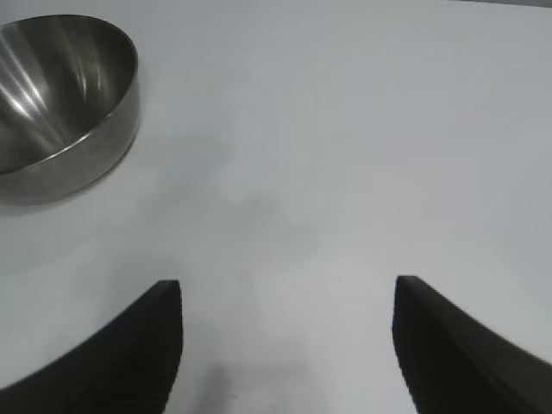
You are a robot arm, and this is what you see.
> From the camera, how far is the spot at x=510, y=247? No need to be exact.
Roughly 36 cm
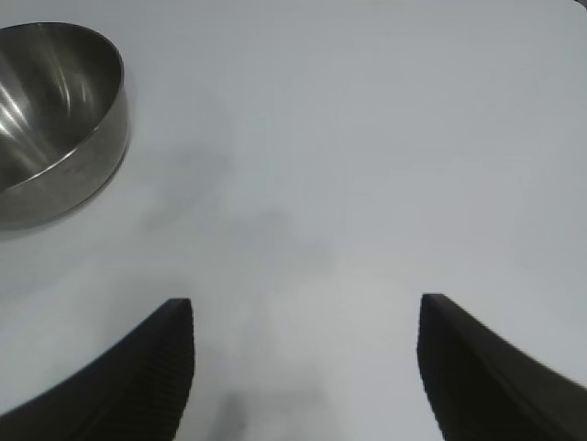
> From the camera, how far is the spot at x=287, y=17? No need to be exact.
Roughly 58 cm
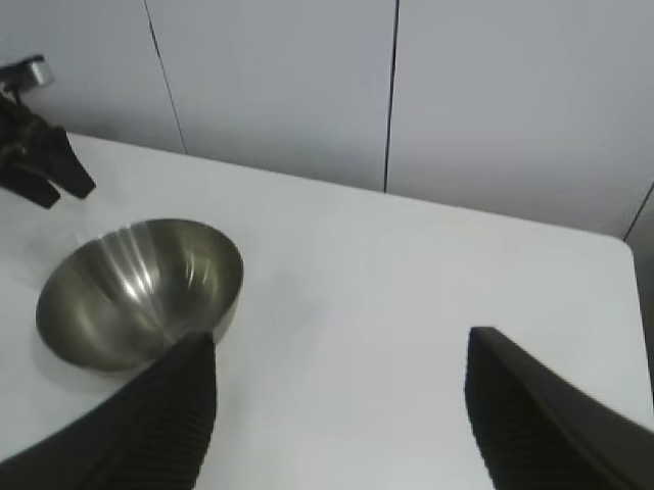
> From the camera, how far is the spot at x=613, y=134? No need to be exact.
Roughly 71 cm
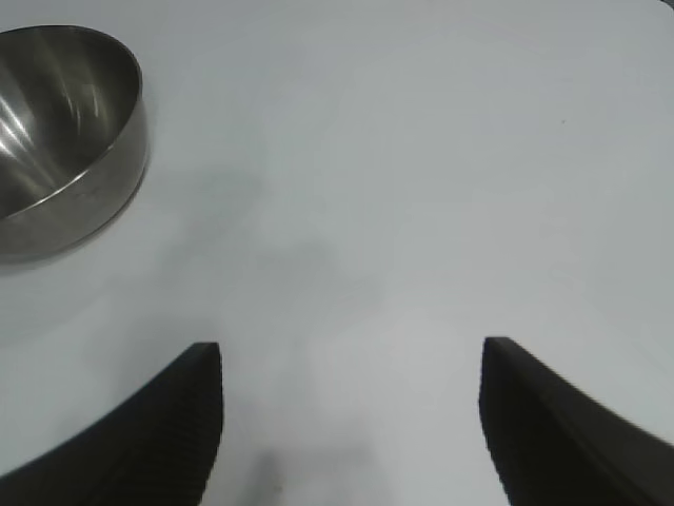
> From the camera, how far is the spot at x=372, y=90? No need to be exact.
Roughly 51 cm
